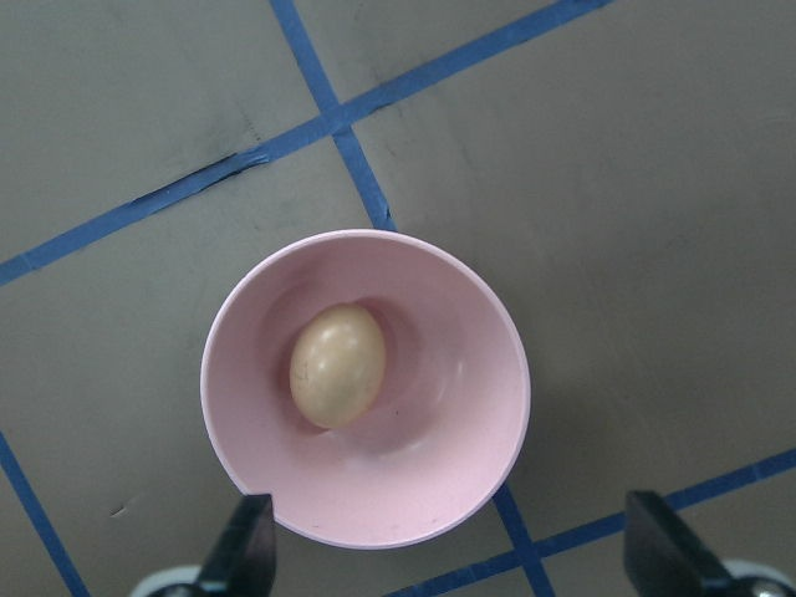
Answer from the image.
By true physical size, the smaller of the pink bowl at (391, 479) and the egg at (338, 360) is the egg.
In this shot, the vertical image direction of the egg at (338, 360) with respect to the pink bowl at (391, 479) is up.
